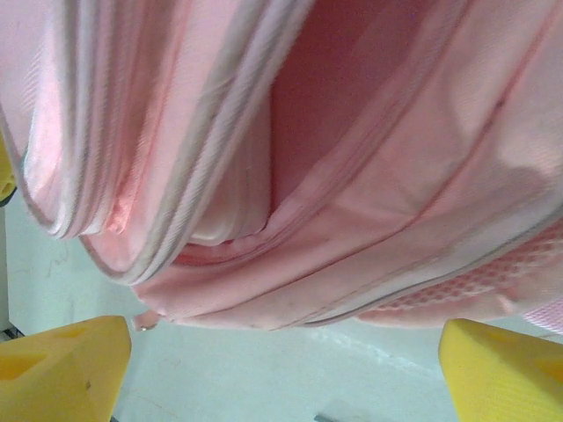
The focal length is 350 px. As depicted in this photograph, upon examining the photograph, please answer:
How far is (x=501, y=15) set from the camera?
86 mm

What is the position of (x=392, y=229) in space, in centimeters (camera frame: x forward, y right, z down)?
(11.2, 3.7, 0.6)

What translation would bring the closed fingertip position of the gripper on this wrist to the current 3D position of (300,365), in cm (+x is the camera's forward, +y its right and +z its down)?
(12.6, 1.2, 6.5)

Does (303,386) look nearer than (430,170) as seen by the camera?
No

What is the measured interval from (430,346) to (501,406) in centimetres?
11.1

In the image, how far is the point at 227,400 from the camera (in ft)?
0.864

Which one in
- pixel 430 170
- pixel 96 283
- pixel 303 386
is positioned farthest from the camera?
pixel 96 283

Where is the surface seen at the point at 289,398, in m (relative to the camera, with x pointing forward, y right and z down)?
(0.228, 0.007, 0.125)

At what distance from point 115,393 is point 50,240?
423 mm

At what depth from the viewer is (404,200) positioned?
0.111m

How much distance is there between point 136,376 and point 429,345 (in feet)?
0.948

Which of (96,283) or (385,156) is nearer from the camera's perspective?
(385,156)

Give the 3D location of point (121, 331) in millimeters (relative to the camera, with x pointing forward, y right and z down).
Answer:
(92, -42, 32)

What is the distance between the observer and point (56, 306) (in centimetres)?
43.7

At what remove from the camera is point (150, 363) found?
1.054 feet

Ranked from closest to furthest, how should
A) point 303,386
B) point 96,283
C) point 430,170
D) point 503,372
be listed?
point 503,372
point 430,170
point 303,386
point 96,283

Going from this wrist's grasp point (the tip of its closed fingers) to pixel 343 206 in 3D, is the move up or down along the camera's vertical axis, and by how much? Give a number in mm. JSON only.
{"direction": "up", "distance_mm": 35}

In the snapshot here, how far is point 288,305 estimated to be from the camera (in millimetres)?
125

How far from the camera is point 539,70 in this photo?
8.3cm

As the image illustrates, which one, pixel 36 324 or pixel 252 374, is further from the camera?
pixel 36 324

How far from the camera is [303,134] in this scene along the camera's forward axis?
14.3 centimetres

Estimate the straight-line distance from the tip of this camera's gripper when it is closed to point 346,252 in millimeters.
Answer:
38

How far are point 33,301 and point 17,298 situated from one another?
6.9 cm

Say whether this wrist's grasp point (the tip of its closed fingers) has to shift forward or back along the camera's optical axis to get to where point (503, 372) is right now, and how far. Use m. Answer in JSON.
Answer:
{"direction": "back", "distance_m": 0.025}

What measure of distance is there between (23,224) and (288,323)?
1.680 ft

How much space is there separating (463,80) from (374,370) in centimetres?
15.7

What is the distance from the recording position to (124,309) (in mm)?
340
